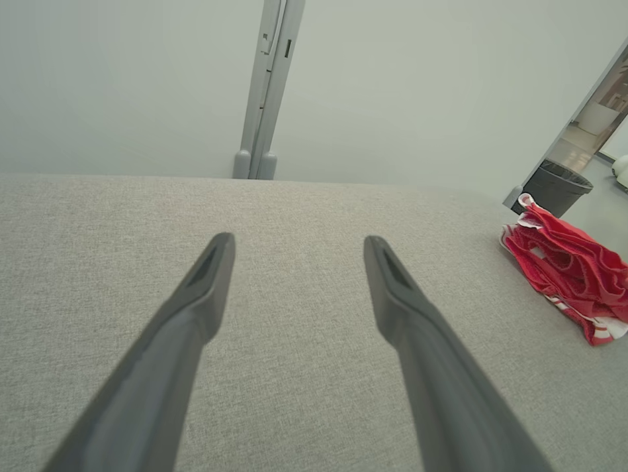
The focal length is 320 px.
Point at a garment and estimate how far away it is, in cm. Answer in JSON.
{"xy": [576, 272], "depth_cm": 37.7}
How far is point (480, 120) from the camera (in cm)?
93.8
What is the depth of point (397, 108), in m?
0.848
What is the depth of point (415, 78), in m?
0.808
